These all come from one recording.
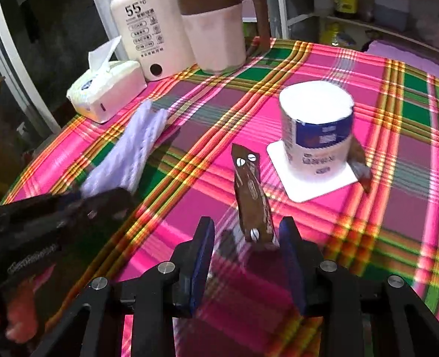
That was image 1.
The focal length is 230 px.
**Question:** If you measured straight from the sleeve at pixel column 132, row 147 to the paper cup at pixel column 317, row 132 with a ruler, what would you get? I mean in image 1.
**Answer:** 14.3 centimetres

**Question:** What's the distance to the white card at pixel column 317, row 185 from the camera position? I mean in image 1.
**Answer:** 15.4 centimetres

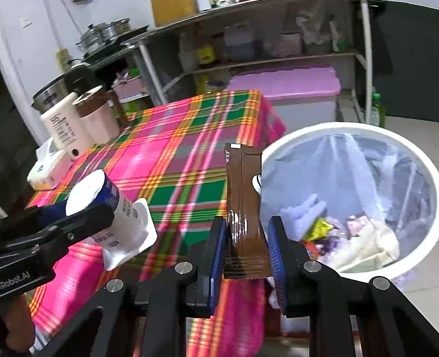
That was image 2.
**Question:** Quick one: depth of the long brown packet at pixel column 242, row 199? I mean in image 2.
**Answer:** 13.1 centimetres

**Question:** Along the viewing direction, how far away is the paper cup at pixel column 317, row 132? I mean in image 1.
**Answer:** 11.8 centimetres

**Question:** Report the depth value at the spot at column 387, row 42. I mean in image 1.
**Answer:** 65.1 centimetres

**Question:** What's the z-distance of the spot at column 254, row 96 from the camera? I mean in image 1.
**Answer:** 24.1 centimetres

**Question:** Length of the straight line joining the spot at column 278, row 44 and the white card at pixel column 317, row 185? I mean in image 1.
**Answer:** 27.2 centimetres

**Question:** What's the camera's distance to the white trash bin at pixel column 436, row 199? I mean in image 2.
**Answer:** 15.9 centimetres

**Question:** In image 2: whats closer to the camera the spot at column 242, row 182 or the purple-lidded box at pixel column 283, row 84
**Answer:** the spot at column 242, row 182

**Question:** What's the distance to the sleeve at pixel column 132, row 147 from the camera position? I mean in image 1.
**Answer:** 18.1 centimetres

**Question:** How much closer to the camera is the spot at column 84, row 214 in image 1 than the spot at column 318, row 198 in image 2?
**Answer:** 20.8 centimetres

